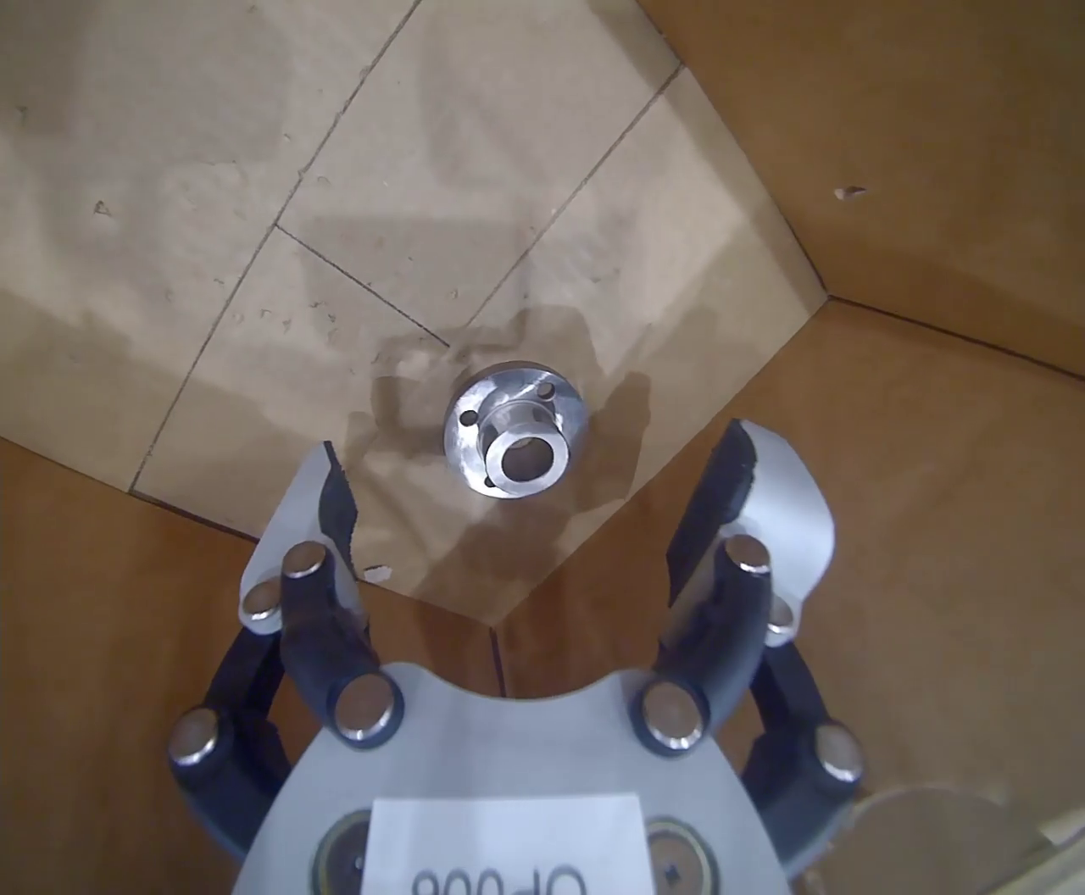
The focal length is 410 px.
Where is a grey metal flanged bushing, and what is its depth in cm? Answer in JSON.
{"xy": [518, 424], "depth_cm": 13.4}
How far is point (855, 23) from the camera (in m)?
0.07
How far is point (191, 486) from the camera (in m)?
0.14
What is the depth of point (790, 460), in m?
0.09
